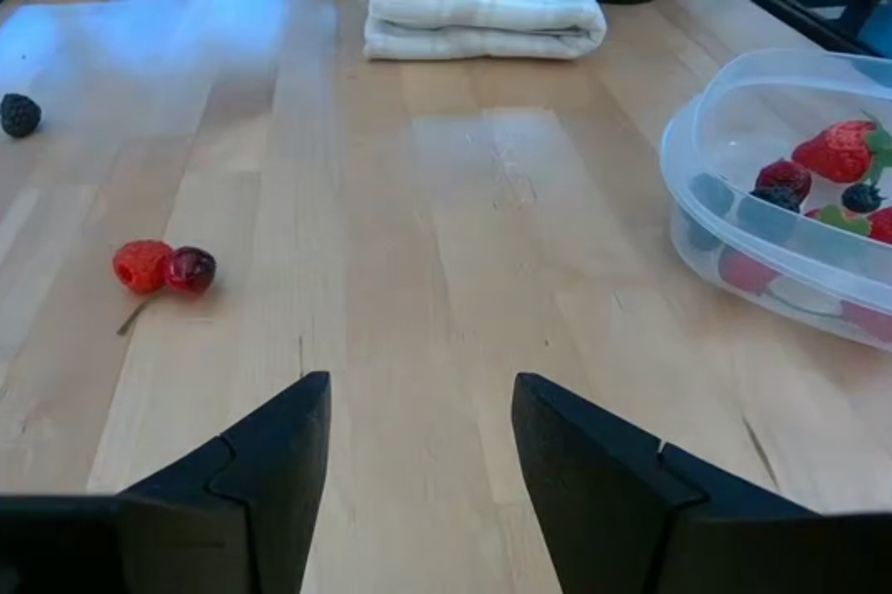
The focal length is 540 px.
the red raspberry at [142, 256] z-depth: 23.8 cm
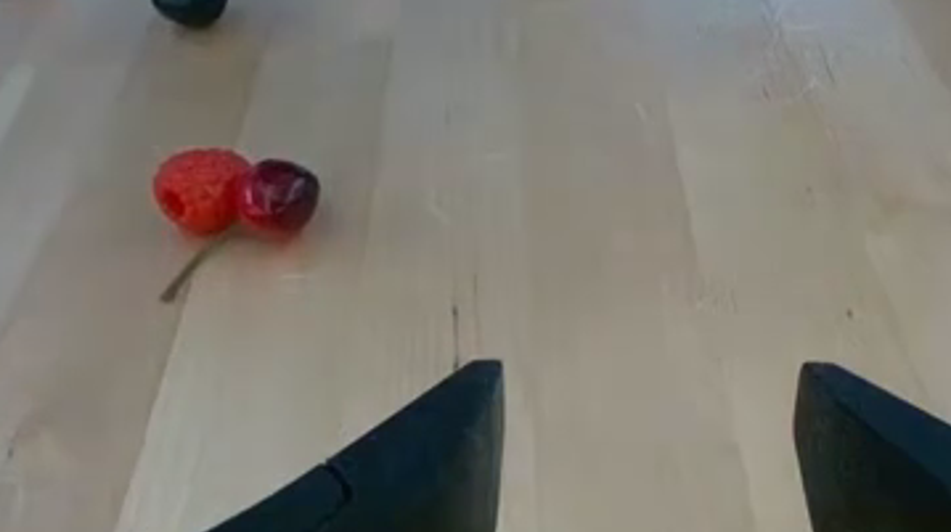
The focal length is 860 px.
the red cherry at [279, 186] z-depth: 23.6 cm
